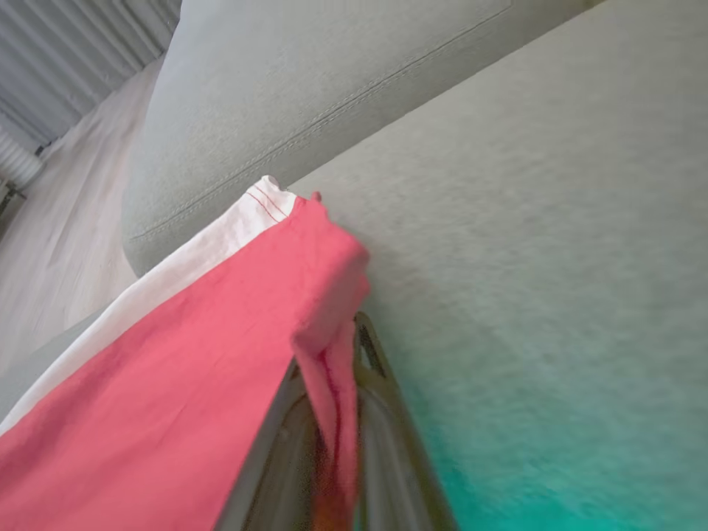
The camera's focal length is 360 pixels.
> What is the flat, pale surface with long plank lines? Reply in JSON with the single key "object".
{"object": "wooden floor"}
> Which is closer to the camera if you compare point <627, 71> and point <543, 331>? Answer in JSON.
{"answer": "point <543, 331>"}
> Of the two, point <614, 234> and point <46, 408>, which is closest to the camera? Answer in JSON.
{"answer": "point <614, 234>"}
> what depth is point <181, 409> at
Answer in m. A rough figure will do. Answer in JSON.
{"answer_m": 0.13}
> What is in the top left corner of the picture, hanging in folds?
It is a grey curtain.
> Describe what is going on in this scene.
A gripper is pinching a piece of red fabric with a white edge, bunching it into a fold. The fabric is over a grey upholstered surface that looks like a sofa, with a light floor and a grey curtain in the background. A teal tint colours the lower right of the picture.
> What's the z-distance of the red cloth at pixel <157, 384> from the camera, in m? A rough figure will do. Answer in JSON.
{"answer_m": 0.14}
